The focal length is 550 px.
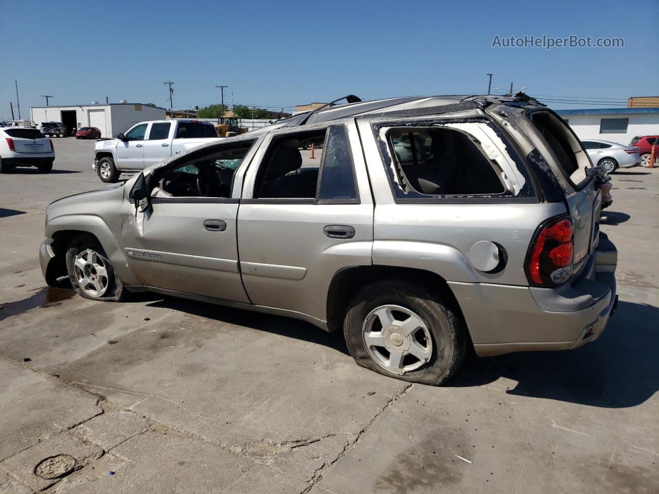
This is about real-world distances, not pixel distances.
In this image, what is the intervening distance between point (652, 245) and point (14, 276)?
8.55 metres

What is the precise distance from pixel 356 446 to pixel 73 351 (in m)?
2.48

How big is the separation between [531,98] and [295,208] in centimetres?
190

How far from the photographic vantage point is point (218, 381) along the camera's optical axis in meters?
3.74

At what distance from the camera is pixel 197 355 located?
4.16 m

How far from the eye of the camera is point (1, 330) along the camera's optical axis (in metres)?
4.70

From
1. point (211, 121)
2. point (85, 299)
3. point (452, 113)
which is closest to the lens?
point (452, 113)

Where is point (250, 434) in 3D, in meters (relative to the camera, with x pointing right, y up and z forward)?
(-0.44, -1.05, 3.10)

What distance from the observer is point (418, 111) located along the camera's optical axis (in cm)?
352

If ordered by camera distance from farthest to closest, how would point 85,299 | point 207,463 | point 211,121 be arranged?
point 211,121 > point 85,299 > point 207,463

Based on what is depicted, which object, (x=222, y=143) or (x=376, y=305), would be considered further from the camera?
(x=222, y=143)

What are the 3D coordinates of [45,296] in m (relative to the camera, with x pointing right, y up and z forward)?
(-2.90, -0.51, 5.62)

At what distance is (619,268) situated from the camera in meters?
6.60

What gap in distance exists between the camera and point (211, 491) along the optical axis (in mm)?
2623

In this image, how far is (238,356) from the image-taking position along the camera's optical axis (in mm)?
4145

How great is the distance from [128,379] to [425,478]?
214cm

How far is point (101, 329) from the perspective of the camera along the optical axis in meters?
4.70

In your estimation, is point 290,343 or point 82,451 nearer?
point 82,451

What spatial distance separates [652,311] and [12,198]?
42.8 feet

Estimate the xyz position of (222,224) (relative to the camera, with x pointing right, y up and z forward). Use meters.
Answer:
(-0.81, 0.17, 4.15)

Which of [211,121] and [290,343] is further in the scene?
[211,121]

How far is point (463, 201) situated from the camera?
10.6 feet

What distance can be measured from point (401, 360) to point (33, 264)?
541 cm
